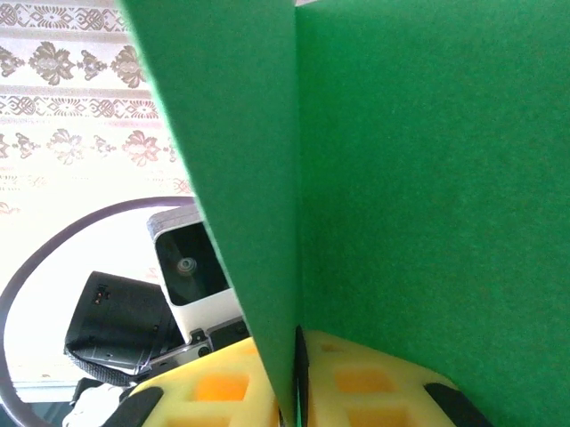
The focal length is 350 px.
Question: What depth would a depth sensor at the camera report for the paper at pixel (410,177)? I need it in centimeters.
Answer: approximately 7.7 centimeters

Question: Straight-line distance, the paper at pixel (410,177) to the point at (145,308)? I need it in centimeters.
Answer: approximately 20.5 centimeters

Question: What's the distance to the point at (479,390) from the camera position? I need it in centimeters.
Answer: approximately 6.7 centimeters

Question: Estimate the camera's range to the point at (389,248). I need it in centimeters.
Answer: approximately 7.9 centimeters

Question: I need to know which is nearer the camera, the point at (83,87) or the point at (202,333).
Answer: the point at (202,333)

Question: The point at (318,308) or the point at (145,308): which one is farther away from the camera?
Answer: the point at (145,308)

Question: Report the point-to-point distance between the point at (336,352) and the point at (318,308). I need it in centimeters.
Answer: approximately 1.6 centimeters

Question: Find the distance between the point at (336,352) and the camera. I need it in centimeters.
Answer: approximately 7.5 centimeters

